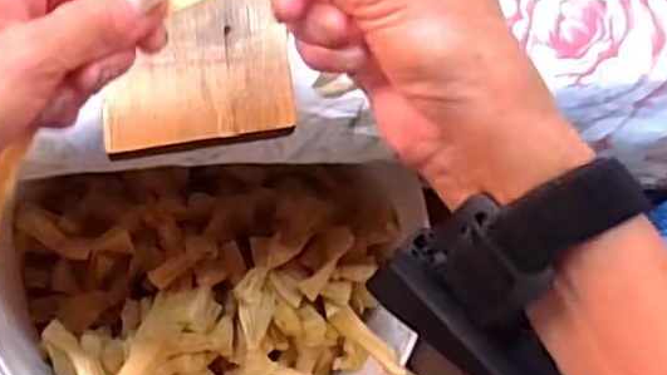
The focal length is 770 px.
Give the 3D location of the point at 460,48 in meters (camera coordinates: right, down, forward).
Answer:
(0.038, -0.044, 0.245)

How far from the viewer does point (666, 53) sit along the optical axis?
0.386 meters

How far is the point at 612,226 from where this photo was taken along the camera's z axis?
0.257m

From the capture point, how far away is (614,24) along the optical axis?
38.3 centimetres

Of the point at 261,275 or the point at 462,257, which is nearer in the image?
the point at 462,257

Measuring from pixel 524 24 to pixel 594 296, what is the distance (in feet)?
0.529

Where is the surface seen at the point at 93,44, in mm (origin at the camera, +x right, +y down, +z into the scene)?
(-78, -47, 239)

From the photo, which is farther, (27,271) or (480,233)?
(27,271)

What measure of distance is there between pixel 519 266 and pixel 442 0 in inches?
3.42

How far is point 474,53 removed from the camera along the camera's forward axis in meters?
0.246

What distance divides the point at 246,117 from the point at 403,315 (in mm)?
104

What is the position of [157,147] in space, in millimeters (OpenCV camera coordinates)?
(-77, -17, 327)

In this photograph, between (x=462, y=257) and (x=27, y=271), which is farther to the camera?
(x=27, y=271)

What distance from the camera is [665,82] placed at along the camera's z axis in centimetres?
38.4

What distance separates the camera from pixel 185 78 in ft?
1.092

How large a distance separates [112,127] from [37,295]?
0.800 ft

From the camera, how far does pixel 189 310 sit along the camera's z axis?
465 mm

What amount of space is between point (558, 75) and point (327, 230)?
17.7 centimetres

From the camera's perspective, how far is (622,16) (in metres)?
0.384

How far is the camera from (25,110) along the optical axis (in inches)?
8.78
